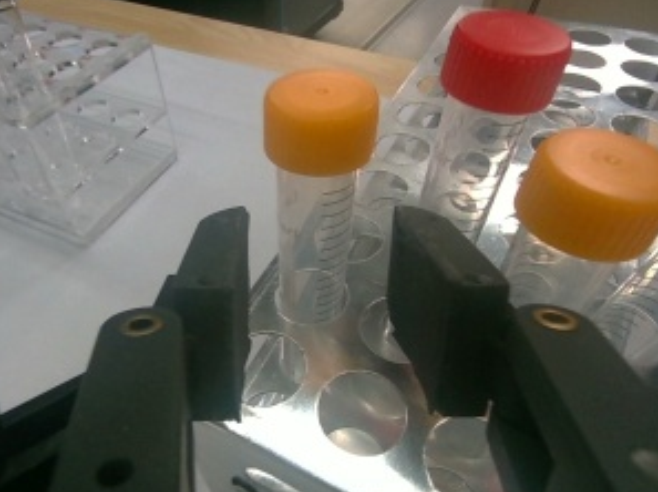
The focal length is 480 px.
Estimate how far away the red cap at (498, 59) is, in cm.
8.1
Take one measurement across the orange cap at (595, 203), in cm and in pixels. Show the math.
Real size: about 2.1 cm
Endpoints: (570, 254), (628, 137)
Apparent size = sqrt((628 - 570)^2 + (254 - 137)^2) = 131 px
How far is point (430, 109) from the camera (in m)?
0.181
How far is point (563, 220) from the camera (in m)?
0.071
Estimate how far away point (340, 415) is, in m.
0.103
